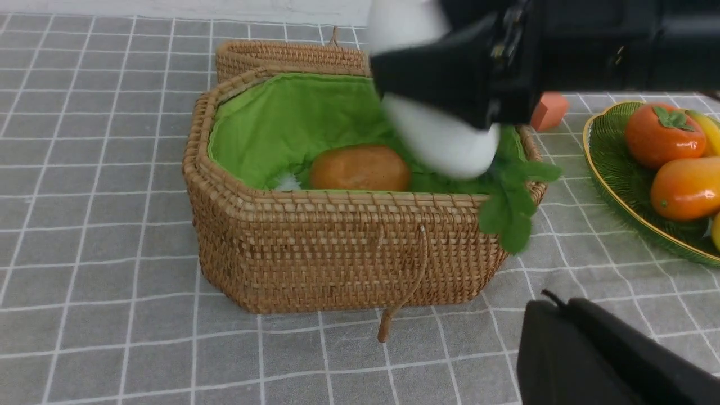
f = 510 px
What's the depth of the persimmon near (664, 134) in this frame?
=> Around 566 millimetres.
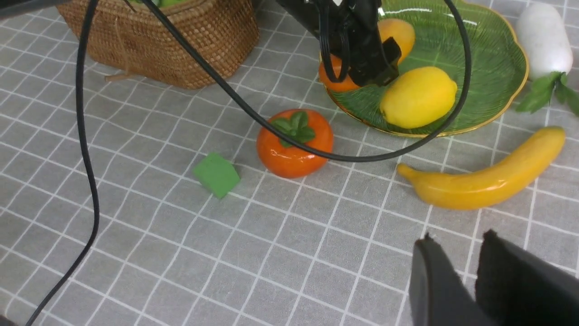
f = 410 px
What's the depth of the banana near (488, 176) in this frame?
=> Around 417 millimetres.
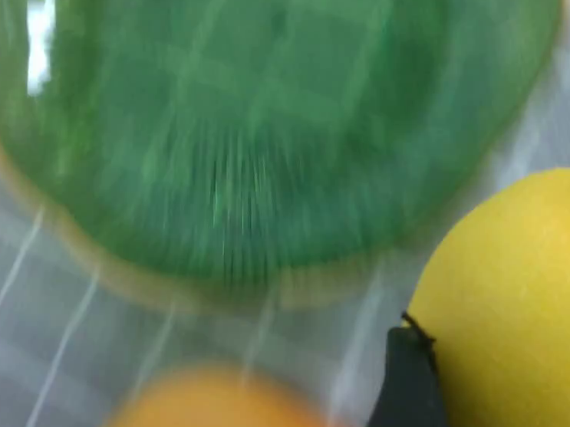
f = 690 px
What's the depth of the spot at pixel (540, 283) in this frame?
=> Around 96 millimetres.
